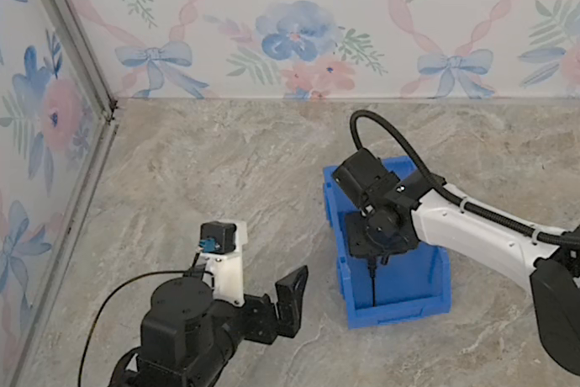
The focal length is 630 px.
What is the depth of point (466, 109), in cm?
121.9
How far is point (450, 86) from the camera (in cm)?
123.9
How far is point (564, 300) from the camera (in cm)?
58.5
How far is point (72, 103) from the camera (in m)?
1.159
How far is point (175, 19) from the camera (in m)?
1.115
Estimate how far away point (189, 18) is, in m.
1.112
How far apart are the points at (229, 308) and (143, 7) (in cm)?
64.9
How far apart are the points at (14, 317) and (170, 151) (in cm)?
36.8
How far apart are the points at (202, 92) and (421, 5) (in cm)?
47.0
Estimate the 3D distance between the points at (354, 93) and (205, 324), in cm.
72.9
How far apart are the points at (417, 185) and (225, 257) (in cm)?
24.0
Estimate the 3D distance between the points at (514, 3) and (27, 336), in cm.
96.4
